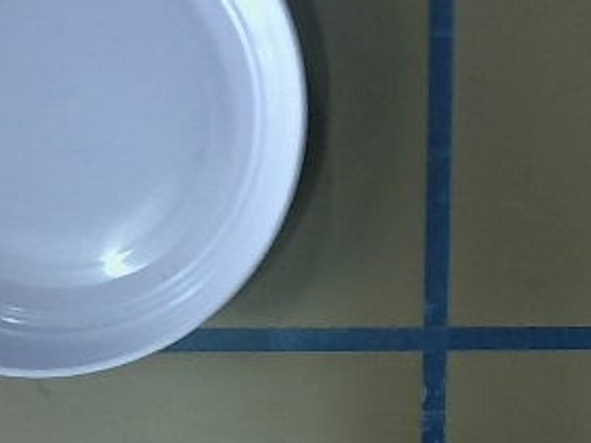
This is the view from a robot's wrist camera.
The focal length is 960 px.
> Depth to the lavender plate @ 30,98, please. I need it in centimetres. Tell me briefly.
Close to 39.5 cm.
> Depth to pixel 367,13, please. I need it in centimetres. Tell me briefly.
Close to 38.7 cm.
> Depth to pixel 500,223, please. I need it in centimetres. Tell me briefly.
Close to 38.6 cm.
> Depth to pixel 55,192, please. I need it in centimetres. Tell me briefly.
Close to 39.6 cm.
